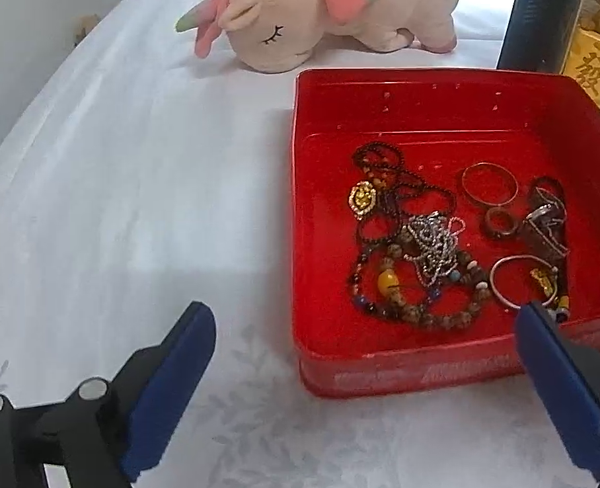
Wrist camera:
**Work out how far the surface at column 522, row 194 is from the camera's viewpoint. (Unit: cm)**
About 29.3 cm.

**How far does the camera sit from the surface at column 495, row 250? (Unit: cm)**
About 26.5 cm.

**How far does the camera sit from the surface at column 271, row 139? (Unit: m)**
About 0.349 m.

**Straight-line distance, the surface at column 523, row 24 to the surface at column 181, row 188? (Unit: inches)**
About 14.7 in.

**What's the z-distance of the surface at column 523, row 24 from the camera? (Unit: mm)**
About 331 mm.

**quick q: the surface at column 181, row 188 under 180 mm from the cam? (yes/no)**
No.

